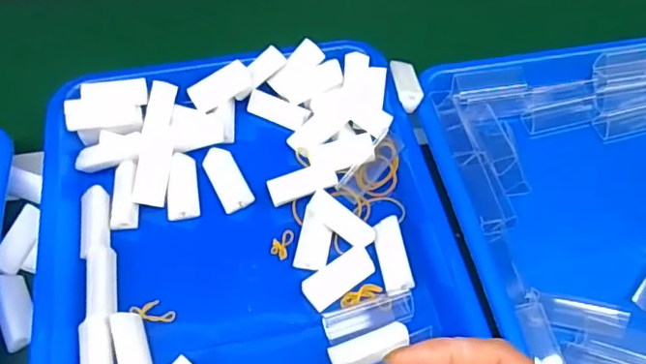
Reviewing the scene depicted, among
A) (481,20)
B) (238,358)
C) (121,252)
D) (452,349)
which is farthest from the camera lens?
(481,20)

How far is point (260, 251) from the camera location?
36.6 centimetres

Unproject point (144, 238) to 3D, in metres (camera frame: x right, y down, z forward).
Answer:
(-0.120, 0.038, 0.374)

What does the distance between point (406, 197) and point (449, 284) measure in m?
0.068

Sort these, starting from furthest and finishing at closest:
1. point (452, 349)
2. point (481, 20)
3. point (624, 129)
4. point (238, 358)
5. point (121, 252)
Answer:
point (481, 20) > point (624, 129) > point (121, 252) > point (238, 358) > point (452, 349)

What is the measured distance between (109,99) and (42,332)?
0.561ft

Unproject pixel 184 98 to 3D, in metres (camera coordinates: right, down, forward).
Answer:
(-0.101, -0.061, 0.407)

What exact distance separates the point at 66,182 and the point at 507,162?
0.985ft

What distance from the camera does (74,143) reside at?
39.0 centimetres

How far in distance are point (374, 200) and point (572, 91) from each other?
0.596 ft

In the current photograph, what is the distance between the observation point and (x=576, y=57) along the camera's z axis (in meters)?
0.431

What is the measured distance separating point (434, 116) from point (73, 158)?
0.833ft

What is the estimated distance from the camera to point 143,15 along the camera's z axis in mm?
582

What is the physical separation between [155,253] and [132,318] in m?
0.049

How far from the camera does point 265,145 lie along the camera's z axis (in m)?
0.419

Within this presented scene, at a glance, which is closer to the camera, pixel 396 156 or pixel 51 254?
pixel 51 254

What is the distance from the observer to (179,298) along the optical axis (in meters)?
0.349

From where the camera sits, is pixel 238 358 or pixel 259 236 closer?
pixel 238 358

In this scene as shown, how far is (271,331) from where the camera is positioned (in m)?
0.337

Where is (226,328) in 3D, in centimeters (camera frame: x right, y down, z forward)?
(-5.8, 8.9, 33.8)

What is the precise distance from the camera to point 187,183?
0.385 meters

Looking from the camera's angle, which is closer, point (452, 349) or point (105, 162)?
point (452, 349)

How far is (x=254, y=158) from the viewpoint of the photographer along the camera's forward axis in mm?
411
